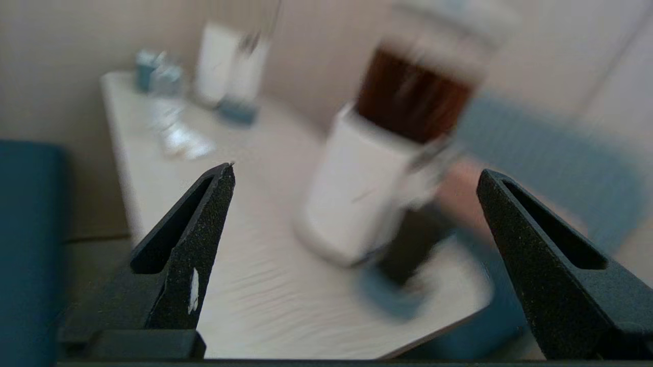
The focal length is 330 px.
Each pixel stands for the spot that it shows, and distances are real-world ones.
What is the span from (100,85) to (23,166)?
0.325m

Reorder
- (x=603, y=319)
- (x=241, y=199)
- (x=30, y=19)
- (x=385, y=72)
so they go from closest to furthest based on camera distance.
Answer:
(x=603, y=319) → (x=385, y=72) → (x=241, y=199) → (x=30, y=19)

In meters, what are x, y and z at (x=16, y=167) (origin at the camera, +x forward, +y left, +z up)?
(0.967, 0.909, 0.055)

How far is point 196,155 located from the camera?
0.786 m

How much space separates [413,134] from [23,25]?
1096mm

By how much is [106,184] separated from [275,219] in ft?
2.949

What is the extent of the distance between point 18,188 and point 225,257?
0.774 meters

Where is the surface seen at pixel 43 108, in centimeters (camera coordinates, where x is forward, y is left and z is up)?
(101.5, 87.2, 24.2)

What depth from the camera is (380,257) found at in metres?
0.562

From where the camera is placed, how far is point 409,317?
53.9cm

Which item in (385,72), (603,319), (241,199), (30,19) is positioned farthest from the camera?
(30,19)

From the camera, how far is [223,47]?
3.320 ft

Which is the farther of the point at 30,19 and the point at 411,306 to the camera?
the point at 30,19

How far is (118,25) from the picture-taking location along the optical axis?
0.997 meters

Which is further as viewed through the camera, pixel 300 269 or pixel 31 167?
pixel 31 167

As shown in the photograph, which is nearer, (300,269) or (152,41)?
(300,269)

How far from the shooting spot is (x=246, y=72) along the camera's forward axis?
42.15 inches

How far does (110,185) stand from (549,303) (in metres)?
1.438

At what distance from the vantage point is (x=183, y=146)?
0.796 metres

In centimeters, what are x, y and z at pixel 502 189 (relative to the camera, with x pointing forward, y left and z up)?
(11.0, -5.9, -0.1)

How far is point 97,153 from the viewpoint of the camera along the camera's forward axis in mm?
1154

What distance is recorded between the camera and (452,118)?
50.8 centimetres

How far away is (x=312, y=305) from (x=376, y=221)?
0.549ft
